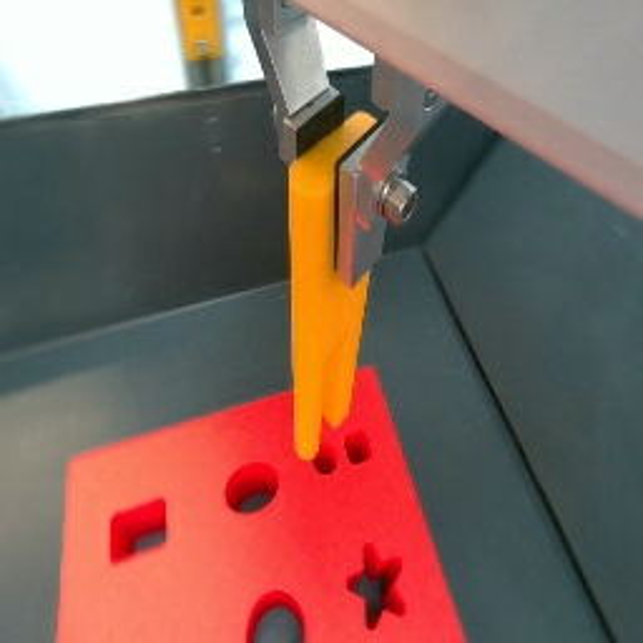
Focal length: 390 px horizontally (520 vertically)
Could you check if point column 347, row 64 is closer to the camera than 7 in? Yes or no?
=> No
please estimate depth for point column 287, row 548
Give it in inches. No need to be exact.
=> 10 in
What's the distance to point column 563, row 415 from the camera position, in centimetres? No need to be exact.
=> 32 cm
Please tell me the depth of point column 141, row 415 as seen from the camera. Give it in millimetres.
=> 342 mm
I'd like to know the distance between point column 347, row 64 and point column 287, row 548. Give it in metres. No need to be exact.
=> 0.35 m
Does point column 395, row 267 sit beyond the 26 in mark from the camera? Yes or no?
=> No
